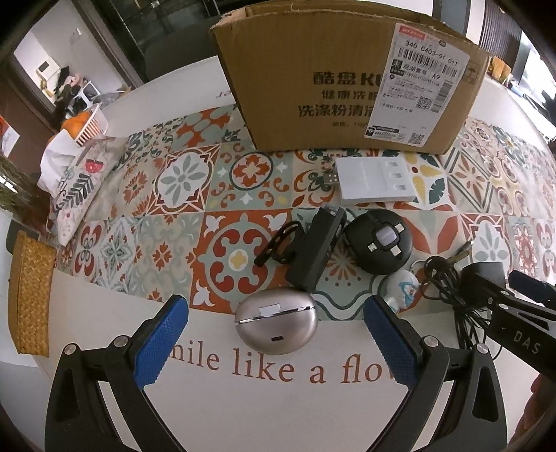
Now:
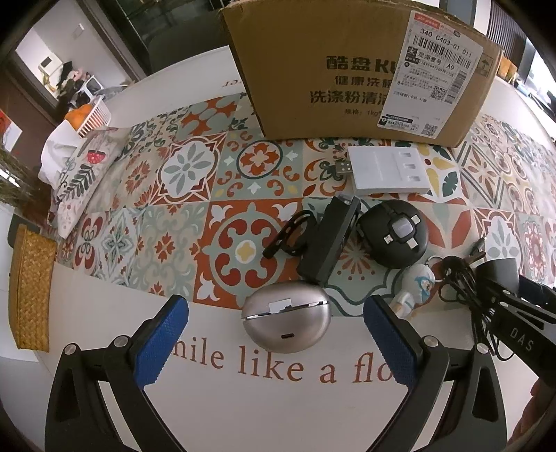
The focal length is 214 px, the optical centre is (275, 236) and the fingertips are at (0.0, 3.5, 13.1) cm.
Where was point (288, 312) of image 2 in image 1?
[279, 316]
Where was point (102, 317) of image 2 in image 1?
[102, 323]
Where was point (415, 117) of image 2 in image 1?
[401, 127]
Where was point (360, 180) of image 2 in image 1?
[346, 190]
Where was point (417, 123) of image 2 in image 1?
[404, 132]
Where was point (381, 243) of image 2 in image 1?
[365, 251]
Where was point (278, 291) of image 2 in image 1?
[269, 297]
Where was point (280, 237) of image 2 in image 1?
[271, 246]
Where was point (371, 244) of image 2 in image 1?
[356, 252]
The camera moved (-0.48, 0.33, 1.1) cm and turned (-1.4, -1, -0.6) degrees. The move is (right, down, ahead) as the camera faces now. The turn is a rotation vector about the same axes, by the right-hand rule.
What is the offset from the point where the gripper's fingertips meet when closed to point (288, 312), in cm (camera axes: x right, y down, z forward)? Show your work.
In image 1: (279, 316)
Lens distortion: small
With the camera's turn undone = (279, 316) rotated by (1.4, 1, 0.6) degrees = (282, 310)
Parallax in x = 282 − 288 = -6 px, too small to triangulate
Depth by eye ≈ 13.2 cm
Right of the camera ≈ 0.8 cm
Down from the camera ≈ 4.9 cm
Offset = (right, down, depth) − fingertips = (0.8, 4.9, 13.2) − (0.0, 3.5, 13.1) = (0.8, 1.4, 0.1) cm
Would the fingertips close on that exact spot? maybe
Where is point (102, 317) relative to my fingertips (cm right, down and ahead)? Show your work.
In image 1: (102, 323)
Lens distortion: too large to triangulate
Depth by eye ≈ 19.4 cm
Right of the camera ≈ -22.4 cm
Down from the camera ≈ 10.5 cm
Offset = (right, down, depth) − fingertips = (-22.4, 10.5, 19.4) − (0.0, 3.5, 13.1) = (-22.4, 7.0, 6.3) cm
Would the fingertips close on that exact spot? no
